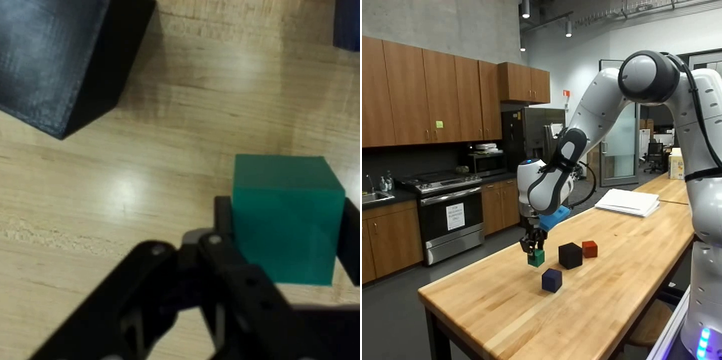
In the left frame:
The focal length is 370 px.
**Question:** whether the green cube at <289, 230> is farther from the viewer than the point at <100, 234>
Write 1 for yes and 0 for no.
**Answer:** 0

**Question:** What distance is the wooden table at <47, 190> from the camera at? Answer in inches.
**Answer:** 10.3in

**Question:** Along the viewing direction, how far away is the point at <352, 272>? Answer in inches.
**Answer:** 5.3in

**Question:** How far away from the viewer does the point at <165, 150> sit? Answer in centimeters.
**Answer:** 23.1cm

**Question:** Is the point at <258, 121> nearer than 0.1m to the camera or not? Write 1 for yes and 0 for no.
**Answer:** 0

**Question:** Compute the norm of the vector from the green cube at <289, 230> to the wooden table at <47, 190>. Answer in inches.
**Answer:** 7.0in

